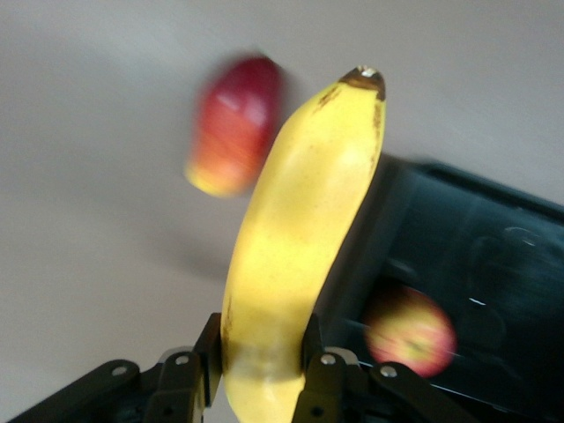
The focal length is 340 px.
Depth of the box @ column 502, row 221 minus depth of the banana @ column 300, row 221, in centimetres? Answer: 20.7 centimeters
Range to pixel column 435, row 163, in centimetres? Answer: 31.5 centimeters
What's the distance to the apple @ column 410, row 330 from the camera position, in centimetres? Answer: 28.9 centimeters
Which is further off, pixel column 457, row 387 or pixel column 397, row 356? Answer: pixel column 457, row 387
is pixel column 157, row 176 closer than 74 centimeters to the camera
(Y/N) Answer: Y
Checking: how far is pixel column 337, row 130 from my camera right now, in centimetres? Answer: 11.4 centimeters
